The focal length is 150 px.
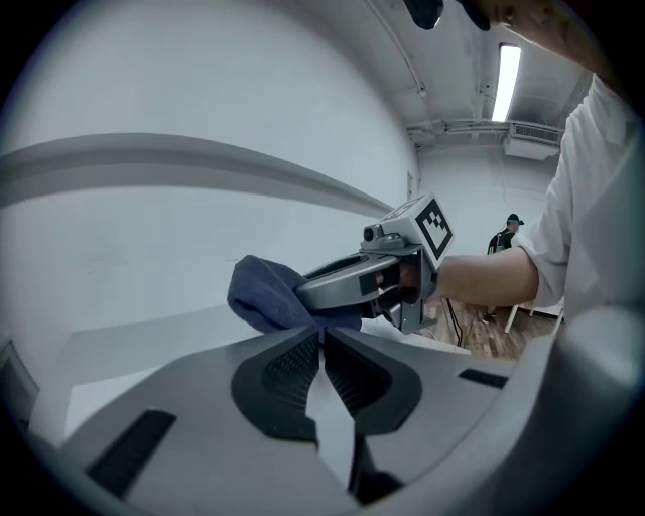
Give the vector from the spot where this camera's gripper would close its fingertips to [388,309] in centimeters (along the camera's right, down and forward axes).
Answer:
(6.9, 0.9, 5.2)

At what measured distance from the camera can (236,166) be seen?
639mm

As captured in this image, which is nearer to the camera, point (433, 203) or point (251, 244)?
point (433, 203)

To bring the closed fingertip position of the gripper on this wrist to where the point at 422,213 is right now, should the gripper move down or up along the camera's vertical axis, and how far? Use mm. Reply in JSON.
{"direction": "up", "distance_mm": 98}

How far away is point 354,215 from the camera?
140.0 centimetres

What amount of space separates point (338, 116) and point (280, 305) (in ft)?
4.19

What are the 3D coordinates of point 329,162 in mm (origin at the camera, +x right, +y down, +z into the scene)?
(47, -589, 869)

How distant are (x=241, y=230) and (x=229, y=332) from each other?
1.601 feet

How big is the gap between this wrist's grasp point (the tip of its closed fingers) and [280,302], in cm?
4.4

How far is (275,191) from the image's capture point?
32.36 inches

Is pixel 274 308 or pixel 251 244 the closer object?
pixel 274 308

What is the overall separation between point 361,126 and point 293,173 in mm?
835

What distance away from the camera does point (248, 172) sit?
0.69 meters

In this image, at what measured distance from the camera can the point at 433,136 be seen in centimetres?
194.3

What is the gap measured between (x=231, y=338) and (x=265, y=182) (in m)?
0.78

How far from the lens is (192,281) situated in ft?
1.93

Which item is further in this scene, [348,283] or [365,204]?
[365,204]

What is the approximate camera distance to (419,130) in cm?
189.2

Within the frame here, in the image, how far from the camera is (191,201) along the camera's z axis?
1.753 ft

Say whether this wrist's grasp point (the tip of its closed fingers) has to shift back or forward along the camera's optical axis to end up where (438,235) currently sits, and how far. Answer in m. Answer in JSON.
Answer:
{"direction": "forward", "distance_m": 0.031}

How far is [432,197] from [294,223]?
870 mm

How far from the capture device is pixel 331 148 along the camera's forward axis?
0.86 metres

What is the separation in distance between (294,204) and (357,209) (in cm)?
73.3

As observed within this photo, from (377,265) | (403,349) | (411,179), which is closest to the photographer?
(403,349)

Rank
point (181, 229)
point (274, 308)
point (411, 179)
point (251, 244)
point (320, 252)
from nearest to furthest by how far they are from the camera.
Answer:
point (274, 308) < point (181, 229) < point (251, 244) < point (320, 252) < point (411, 179)

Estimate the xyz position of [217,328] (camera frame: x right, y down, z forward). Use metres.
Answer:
(-0.446, 0.307, 0.540)

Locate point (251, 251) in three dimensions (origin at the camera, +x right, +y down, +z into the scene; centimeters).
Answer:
(-38.0, -2.6, 78.1)
